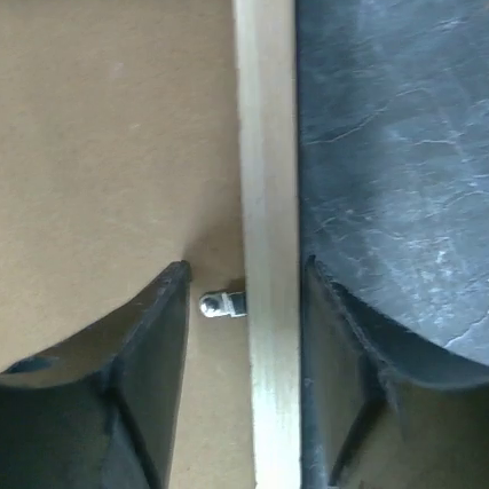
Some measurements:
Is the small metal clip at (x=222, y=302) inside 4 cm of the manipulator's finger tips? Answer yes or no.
yes

